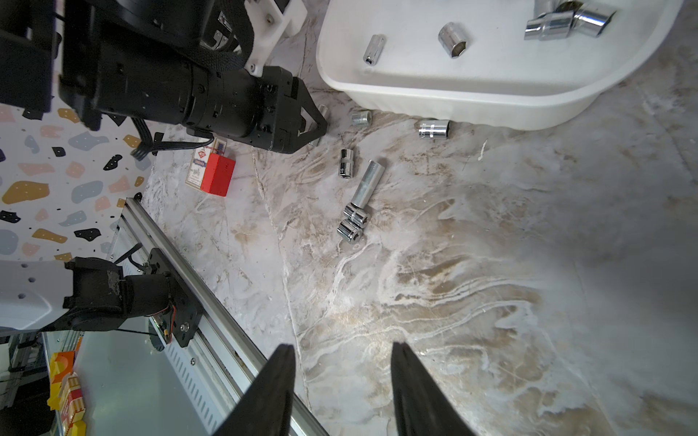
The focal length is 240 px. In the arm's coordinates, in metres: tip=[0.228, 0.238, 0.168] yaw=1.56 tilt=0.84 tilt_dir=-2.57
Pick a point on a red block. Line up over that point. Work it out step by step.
Red block: pixel (219, 165)
Where the gripper would land: (432, 308)
Offset right in the picture ≈ -0.306 m
Offset up in the picture ≈ 0.182 m
Picture right, in the arm's axes = (cos(yaw), sin(yaw)) = (cos(1.56), sin(1.56)) = (0.011, 1.000)
Picture up, in the arm's axes = (-sin(yaw), cos(yaw)) = (-1.000, 0.011)
Move = offset right * picture right + offset up * picture up = -0.306 * (0.011, 1.000) + 0.182 * (-1.000, 0.011) = (-0.185, -0.304) m
New position = tip + move = (0.228, 0.238) + (-0.185, -0.304) = (0.043, -0.066) m
Distance to move = sqrt((-0.185)^2 + (-0.304)^2) = 0.356 m
Already lined up (within 0.02 m)? 0.356 >= 0.02, so no
